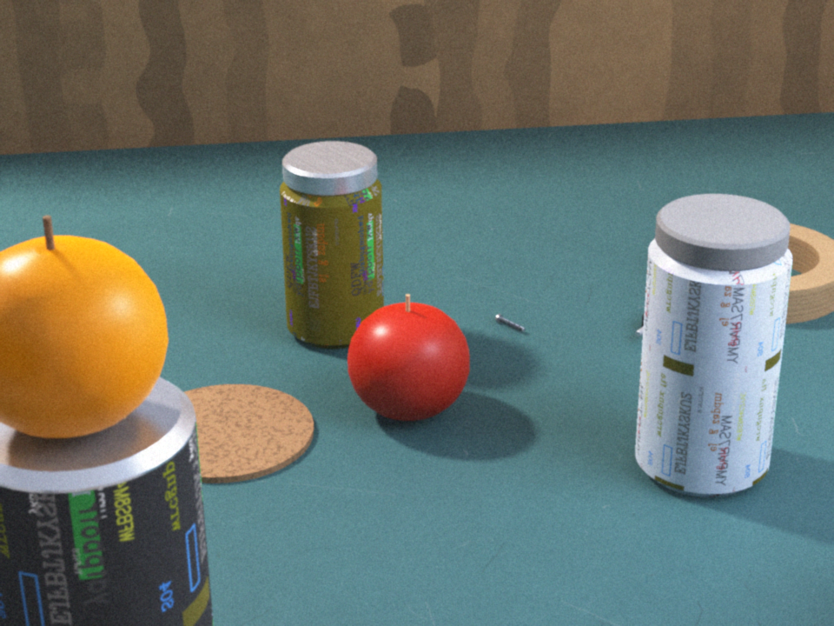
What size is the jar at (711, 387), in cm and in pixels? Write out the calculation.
Actual span ≈ 16.1 cm
Edges: (704, 496), (724, 194)
Span in pixels = √((724 - 704)² + (496 - 194)²) = 303 px
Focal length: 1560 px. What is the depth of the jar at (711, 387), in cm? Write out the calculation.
Depth = focal length × actual span / span in pixels = 1560 × 16.1 / 303 = 82.9 cm
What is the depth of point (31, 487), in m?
0.46
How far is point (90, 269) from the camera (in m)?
0.46
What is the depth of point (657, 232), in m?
0.80
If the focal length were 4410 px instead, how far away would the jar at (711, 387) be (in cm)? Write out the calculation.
Depth = focal length × actual span / span in pixels = 4410 × 16.1 / 303 = 234.3 cm
